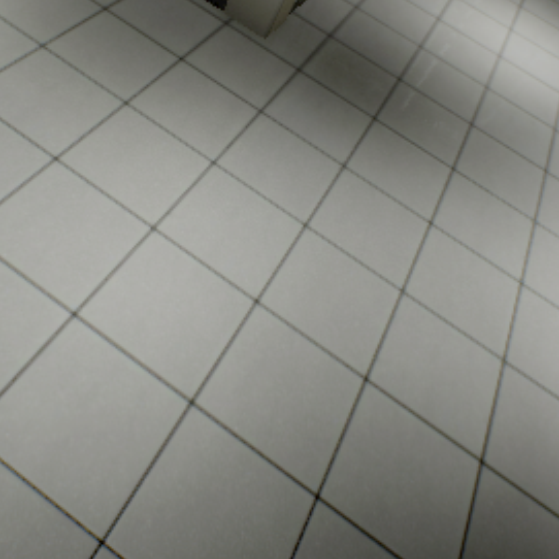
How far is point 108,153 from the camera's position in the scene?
8.96ft

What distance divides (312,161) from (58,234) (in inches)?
52.2

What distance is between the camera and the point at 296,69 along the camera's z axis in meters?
3.59

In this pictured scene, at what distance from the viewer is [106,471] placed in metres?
2.11

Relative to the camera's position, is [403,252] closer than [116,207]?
No

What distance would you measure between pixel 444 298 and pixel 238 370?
3.59 ft

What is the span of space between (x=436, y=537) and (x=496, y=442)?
19.4 inches

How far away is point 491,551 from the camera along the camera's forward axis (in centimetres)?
251

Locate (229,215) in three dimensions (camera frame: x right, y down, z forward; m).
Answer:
(-0.22, -0.29, 2.83)

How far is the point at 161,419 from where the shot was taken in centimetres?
226

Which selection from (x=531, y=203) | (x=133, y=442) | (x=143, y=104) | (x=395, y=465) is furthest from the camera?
(x=531, y=203)

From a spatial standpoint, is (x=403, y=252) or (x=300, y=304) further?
(x=403, y=252)

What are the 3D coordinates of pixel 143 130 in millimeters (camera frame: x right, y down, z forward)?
(-621, -677, 2882)

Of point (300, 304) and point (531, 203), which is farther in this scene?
point (531, 203)

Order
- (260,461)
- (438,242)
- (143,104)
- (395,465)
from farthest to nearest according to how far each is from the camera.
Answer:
(438,242) → (143,104) → (395,465) → (260,461)

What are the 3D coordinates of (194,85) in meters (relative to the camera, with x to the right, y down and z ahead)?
(-0.43, -0.98, 3.18)

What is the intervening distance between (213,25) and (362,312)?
183 centimetres

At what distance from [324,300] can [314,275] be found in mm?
116

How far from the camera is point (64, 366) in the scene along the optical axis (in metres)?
2.21

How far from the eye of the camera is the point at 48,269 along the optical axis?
2.35 m

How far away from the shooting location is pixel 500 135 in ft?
13.2

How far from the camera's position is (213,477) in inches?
88.0

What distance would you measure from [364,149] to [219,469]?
1.84 metres
